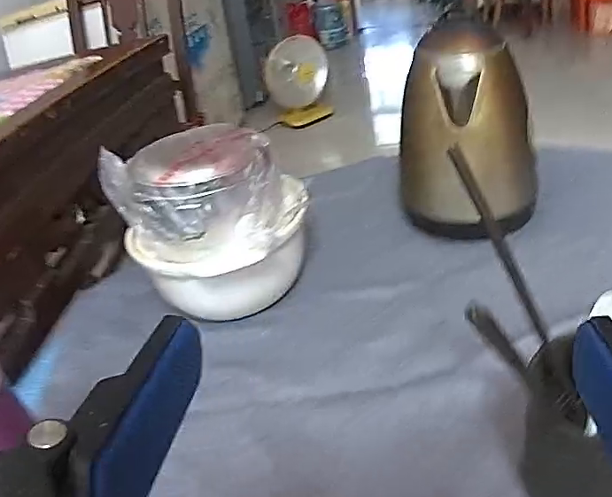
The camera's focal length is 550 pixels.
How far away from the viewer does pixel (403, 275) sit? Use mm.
540 millimeters

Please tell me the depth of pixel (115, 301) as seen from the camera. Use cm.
58.3 centimeters

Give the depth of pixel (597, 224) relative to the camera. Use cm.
54.1 centimeters

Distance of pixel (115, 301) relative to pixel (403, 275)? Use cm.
31.7 centimeters

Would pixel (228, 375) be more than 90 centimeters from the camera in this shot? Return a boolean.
false

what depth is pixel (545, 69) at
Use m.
2.834 meters

